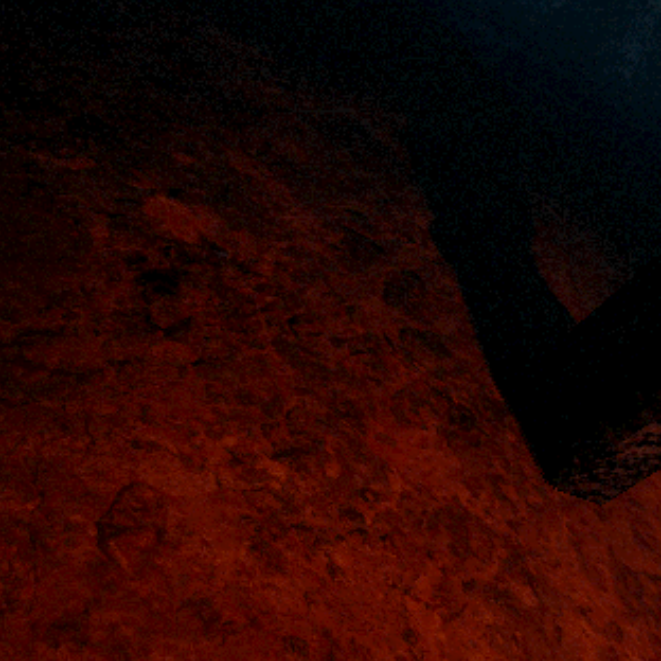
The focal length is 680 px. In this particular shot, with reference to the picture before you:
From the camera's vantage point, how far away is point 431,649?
60.4 inches

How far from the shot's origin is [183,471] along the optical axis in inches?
58.5

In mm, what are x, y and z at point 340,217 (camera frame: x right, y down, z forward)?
(18, -447, 2873)

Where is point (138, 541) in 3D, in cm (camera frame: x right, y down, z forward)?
(-38, 42, 126)

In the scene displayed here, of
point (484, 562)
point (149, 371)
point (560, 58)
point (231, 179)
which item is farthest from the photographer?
point (560, 58)

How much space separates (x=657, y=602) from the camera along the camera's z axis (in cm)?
216

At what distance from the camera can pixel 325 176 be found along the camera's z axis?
3053 millimetres

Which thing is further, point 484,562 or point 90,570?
point 484,562

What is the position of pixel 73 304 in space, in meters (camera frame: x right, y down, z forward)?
(-0.69, -0.07, 1.73)

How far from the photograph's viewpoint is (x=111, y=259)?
1.95 metres

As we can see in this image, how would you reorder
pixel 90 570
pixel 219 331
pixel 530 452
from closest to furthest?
pixel 90 570, pixel 219 331, pixel 530 452

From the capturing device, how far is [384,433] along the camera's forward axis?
2027mm

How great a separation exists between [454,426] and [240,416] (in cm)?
81

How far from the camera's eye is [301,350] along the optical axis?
2.10 metres

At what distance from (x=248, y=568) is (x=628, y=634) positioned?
120 centimetres

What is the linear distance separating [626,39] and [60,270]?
27.3 ft

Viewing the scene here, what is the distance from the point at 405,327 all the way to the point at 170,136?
114 centimetres

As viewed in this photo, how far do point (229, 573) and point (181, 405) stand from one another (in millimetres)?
473

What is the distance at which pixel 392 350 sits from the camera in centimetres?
240

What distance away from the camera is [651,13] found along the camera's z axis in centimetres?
841

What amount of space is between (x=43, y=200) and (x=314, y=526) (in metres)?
1.24

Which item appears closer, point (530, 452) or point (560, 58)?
point (530, 452)

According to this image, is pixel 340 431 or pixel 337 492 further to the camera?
pixel 340 431
